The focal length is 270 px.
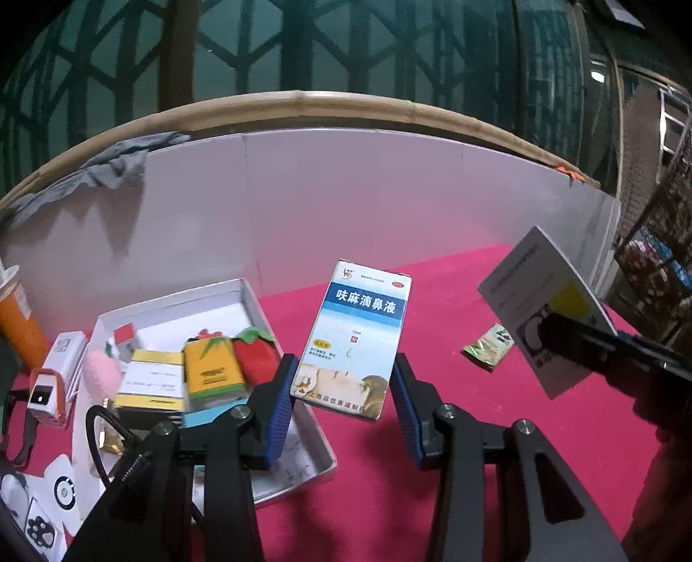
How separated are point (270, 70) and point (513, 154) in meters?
0.64

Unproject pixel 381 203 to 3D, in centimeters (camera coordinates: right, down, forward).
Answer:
(5.9, -14.0, 41.1)

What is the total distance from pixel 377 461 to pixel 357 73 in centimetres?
70.5

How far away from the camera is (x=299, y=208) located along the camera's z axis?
361mm

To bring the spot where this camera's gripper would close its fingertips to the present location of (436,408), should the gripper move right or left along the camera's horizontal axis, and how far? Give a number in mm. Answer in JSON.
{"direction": "right", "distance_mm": 29}

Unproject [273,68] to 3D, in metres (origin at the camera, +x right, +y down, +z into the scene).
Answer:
(-0.148, -0.460, 0.394)

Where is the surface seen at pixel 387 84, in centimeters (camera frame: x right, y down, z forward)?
(10.5, -50.2, 50.1)

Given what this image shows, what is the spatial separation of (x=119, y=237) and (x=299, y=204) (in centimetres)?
26.6

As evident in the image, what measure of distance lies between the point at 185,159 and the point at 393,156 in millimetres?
304

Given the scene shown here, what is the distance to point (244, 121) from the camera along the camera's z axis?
292 millimetres

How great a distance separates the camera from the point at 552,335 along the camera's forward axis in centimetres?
9.6

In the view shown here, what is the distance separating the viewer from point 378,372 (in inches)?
3.80

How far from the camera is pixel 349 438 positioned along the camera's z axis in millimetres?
221

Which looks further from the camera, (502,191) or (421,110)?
(502,191)

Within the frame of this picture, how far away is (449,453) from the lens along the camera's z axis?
0.06 m

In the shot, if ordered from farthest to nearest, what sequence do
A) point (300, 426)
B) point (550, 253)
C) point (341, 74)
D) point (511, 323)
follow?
point (341, 74), point (300, 426), point (511, 323), point (550, 253)

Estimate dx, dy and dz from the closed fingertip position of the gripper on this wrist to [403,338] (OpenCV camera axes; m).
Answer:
(0.077, 0.028, 0.205)

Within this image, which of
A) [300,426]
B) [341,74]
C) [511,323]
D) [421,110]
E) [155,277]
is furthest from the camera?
[341,74]

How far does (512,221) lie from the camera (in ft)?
1.93

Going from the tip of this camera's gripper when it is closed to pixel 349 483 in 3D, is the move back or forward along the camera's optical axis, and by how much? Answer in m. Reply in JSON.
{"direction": "forward", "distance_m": 0.052}

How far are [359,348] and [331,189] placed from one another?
31.5 centimetres

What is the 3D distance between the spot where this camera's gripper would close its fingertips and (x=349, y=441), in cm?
13.8

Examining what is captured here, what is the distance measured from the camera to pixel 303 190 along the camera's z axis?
1.147 ft

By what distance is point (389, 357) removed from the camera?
0.10 metres

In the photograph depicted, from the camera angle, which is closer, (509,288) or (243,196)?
(509,288)

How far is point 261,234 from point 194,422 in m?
0.27

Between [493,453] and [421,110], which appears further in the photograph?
[421,110]
